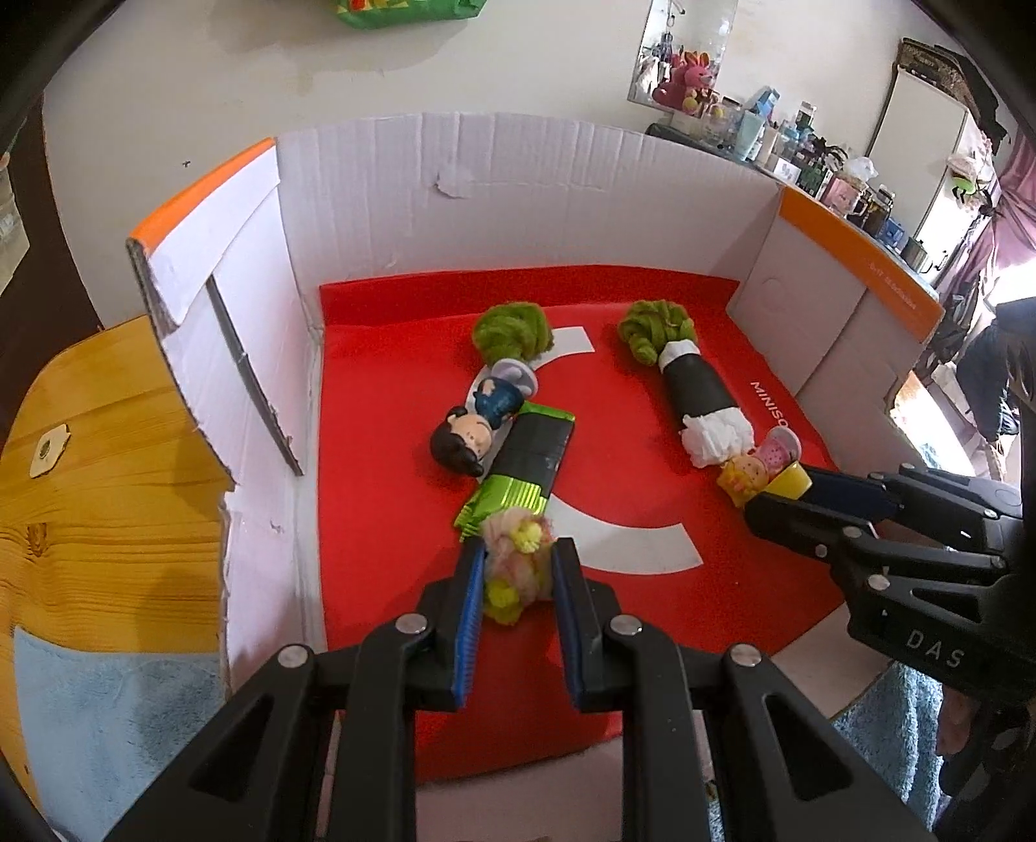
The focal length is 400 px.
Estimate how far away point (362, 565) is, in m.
0.12
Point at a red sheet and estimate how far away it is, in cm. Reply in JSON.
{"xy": [388, 518], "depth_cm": 13.2}
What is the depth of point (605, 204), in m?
0.17
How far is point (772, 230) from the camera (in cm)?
18.6
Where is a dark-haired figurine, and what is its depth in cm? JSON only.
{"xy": [469, 437], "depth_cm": 13.3}
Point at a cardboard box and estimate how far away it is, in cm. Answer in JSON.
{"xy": [363, 214], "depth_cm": 14.1}
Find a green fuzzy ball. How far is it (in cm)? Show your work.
Position in the image: (511, 333)
Endpoints: (471, 336), (552, 330)
Span in the image = √((552 − 471)² + (336 − 330)²) = 81 px
Real span ≈ 3.5 cm
Distance = focal length × real span / span in the image = 400 × 3.5 / 81 = 17.3 cm
